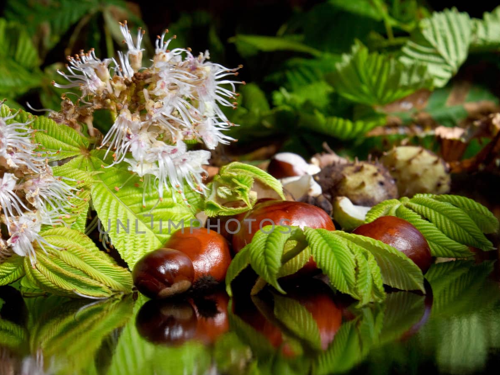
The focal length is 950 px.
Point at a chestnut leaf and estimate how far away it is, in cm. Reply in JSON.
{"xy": [443, 222], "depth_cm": 33.9}
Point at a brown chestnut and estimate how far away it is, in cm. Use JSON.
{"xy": [282, 217], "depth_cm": 32.1}
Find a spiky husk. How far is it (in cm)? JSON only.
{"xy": [358, 182], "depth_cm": 43.4}
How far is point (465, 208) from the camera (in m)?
0.348
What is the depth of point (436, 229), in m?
0.334
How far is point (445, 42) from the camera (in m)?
0.646
